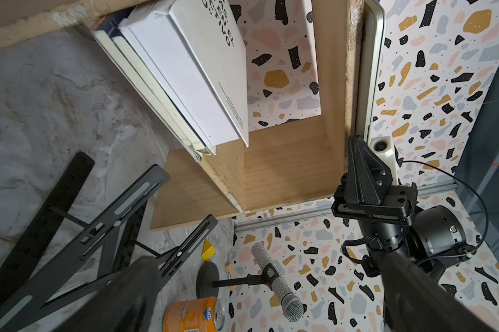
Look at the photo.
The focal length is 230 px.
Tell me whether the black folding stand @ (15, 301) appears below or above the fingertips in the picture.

Below

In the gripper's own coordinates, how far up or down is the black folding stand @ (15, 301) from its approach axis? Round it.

Down: 12 cm

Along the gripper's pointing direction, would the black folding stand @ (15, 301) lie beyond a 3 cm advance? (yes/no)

Yes

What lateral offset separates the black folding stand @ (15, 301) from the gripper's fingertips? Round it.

Left: 23 cm

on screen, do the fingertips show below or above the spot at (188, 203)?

Below

